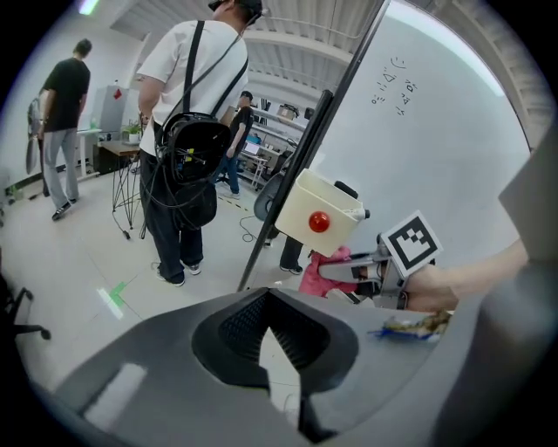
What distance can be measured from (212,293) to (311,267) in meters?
0.921

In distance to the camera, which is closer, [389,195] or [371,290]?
[371,290]

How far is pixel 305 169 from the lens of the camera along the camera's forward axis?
0.679ft

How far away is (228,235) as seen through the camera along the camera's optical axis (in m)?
1.399

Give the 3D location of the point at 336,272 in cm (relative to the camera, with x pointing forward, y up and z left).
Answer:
(21.7, -8.9, -9.9)

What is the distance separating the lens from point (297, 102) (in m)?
2.440

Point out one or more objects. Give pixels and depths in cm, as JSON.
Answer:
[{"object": "box", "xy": [328, 209], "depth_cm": 17.2}, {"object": "cloth", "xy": [312, 280], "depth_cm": 25.1}]

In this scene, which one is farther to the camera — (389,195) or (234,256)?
(234,256)

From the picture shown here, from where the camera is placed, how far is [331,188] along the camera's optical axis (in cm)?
21.0

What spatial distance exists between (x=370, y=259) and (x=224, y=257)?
47.40 inches

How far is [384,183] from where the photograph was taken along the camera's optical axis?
0.221 m

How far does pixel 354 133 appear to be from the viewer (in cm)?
20.5

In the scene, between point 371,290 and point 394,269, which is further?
point 371,290

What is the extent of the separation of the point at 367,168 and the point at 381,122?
10.0 centimetres

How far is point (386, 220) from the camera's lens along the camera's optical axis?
24.6 centimetres

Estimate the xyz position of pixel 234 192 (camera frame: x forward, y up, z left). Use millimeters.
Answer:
(2231, 539, 839)

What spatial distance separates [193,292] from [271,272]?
0.678 metres

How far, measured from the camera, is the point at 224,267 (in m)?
1.061
